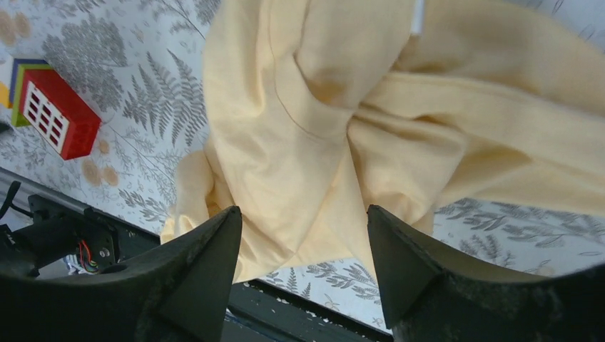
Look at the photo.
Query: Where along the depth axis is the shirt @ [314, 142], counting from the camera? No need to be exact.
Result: Approximately 208 mm
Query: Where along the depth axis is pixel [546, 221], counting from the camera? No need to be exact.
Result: Approximately 218 mm
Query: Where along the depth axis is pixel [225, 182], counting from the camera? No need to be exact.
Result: Approximately 315 mm
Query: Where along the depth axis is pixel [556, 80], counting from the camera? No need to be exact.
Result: Approximately 193 mm
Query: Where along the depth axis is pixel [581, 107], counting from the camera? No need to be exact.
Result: Approximately 192 mm
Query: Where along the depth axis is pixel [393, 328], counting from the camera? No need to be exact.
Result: Approximately 108 mm
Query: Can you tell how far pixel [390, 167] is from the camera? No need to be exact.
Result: Approximately 211 mm
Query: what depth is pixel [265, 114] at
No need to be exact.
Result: Approximately 232 mm
